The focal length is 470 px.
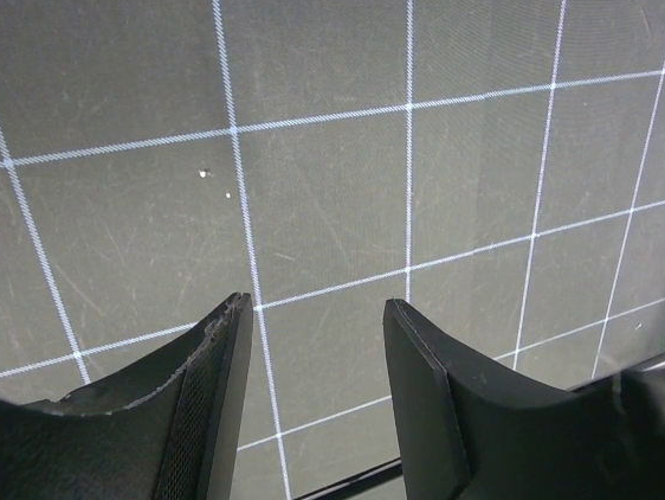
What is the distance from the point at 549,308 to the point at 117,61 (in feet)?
1.191

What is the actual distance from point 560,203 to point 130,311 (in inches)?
12.08

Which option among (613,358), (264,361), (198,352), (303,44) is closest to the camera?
(198,352)

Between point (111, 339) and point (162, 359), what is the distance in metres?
0.191

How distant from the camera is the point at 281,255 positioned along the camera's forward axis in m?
0.278

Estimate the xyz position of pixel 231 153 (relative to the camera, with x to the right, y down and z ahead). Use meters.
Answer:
(-0.053, -0.051, 0.244)

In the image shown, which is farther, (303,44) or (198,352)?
(303,44)

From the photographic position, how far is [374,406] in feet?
1.180

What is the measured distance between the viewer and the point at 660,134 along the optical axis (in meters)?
0.362

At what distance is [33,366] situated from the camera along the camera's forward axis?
24.8 centimetres

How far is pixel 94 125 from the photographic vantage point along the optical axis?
0.705ft

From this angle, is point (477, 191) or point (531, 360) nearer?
point (477, 191)

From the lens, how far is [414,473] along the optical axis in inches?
4.05

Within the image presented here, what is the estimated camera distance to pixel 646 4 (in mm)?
309

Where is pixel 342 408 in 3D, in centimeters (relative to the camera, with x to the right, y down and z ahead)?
(0.7, 11.8, 34.6)

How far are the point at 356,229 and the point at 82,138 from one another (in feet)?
0.519

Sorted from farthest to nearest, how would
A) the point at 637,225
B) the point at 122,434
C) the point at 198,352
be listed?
the point at 637,225 > the point at 198,352 > the point at 122,434

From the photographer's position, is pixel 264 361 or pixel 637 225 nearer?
pixel 264 361

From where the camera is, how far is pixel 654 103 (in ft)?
1.138

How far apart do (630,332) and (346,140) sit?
0.371 metres

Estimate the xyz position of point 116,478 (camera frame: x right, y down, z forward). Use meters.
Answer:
(-0.027, 0.028, 0.057)

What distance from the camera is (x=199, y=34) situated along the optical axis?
0.217 metres

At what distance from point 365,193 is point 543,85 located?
5.52 inches
